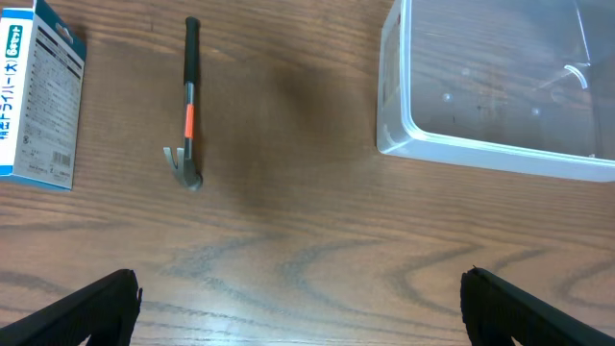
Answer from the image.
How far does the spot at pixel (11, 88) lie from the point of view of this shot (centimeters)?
22.9 cm
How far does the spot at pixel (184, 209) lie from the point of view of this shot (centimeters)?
30.3 cm
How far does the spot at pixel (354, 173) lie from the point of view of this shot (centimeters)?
33.7 cm
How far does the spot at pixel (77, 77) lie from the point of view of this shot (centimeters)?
29.8 cm
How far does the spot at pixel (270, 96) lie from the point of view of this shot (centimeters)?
33.9 cm
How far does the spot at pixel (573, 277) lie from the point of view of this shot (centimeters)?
35.4 cm
